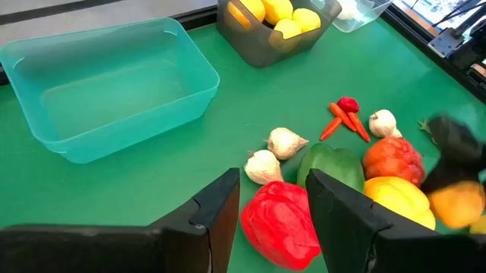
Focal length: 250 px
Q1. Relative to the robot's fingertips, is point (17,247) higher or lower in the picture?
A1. Lower

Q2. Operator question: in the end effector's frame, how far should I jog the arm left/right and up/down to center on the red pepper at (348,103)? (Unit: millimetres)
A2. Right: 158 mm; down: 27 mm

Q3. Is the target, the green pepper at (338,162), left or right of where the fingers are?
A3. Right

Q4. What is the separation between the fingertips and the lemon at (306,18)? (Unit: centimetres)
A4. 41.2 cm

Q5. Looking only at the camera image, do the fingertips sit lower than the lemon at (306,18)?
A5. Yes

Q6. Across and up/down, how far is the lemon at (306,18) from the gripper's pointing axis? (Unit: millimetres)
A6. Right: 97 mm; up: 108 mm

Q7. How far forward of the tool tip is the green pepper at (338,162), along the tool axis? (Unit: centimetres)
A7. 15.6 cm

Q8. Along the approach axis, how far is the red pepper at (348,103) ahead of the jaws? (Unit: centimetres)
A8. 30.3 cm

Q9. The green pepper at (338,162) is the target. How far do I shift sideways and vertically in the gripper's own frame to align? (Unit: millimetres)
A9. Right: 94 mm; down: 65 mm

